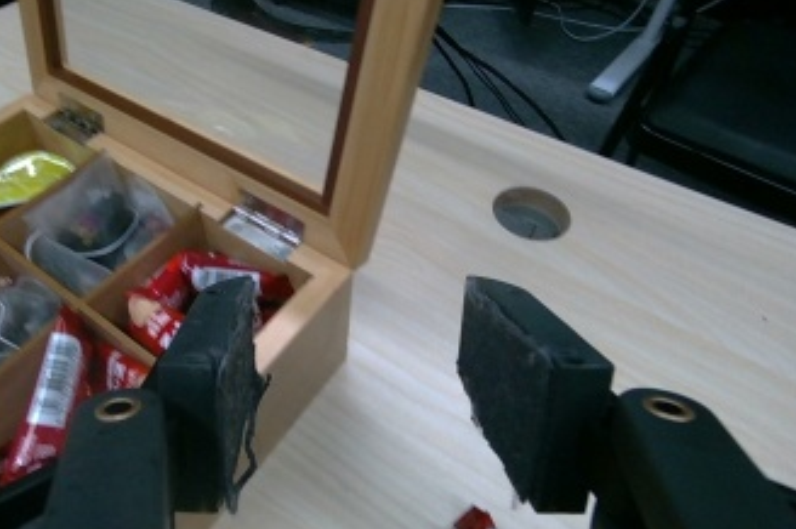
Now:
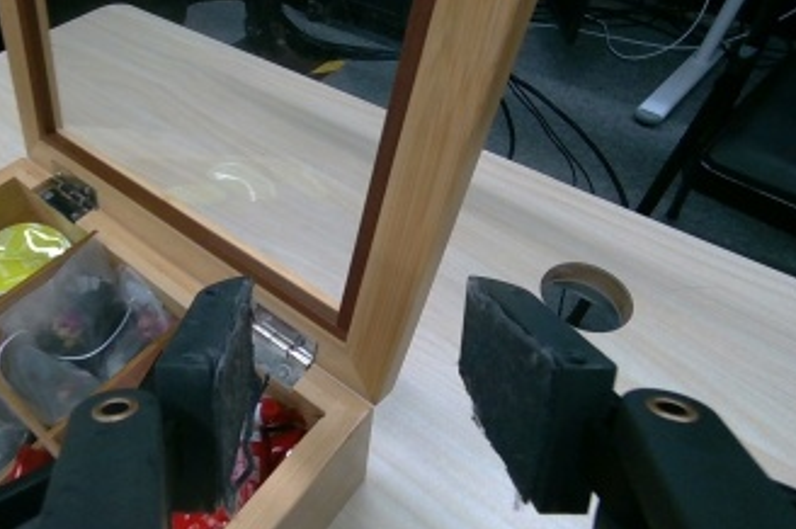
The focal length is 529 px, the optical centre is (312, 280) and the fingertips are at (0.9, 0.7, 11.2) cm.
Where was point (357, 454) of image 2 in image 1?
[341, 318]
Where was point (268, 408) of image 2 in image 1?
[265, 277]
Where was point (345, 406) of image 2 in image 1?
[330, 271]
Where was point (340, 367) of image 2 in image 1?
[325, 240]
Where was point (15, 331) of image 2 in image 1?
[41, 228]
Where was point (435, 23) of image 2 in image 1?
out of view
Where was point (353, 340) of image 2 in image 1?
[333, 217]
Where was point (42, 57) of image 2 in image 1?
out of view
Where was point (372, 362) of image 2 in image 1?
[350, 234]
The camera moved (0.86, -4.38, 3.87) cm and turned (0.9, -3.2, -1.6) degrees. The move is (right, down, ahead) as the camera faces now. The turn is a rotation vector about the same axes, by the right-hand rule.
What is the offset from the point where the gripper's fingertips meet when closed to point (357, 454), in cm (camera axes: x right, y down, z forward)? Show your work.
In image 1: (341, 318)
Lens distortion: small
Without the rotation = (341, 318) rotated by (-0.9, 3.2, 1.6) degrees = (370, 328)
Disparity in y = 328 − 454 = -126 px
Pixels from centre = 328 − 280 = 48 px
Depth = (focal length × move down − pixels from centre × move ahead) ÷ disparity = (529 × (-4.38) − 48 × 3.87) ÷ (-126) = (-2317.02 − 185.76) ÷ (-126) = -2502.78 ÷ (-126) = 19.9 cm
Right of the camera = (x − centre x) × depth ÷ focal length = (357 − 312) × 19.9 ÷ 529 = 1.7 cm
Down from the camera = (y − centre y) × depth ÷ focal length = (454 − 280) × 19.9 ÷ 529 = 6.5 cm
From the fingertips = (right, down, depth) − fingertips = (1.7, 6.5, 19.9) − (0.9, 0.7, 11.2) = (0.8, 5.8, 8.7) cm
Would closing now pinch that exact spot? no
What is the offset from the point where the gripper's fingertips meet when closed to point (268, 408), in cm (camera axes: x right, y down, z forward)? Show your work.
In image 1: (265, 277)
Lens distortion: small
Without the rotation = (265, 277) rotated by (-0.9, 3.2, 1.6) degrees = (295, 284)
Disparity in y = 284 − 408 = -124 px
Pixels from centre = 284 − 280 = 4 px
Depth = (focal length × move down − pixels from centre × move ahead) ÷ disparity = (529 × (-4.38) − 4 × 3.87) ÷ (-124) = (-2317.02 − 15.48) ÷ (-124) = -2332.5 ÷ (-124) = 18.8 cm
Right of the camera = (x − centre x) × depth ÷ focal length = (268 − 312) × 18.8 ÷ 529 = -1.6 cm
Down from the camera = (y − centre y) × depth ÷ focal length = (408 − 280) × 18.8 ÷ 529 = 4.5 cm
From the fingertips = (right, down, depth) − fingertips = (-1.6, 4.5, 18.8) − (0.9, 0.7, 11.2) = (-2.5, 3.8, 7.6) cm
Would closing now pinch that exact spot? no
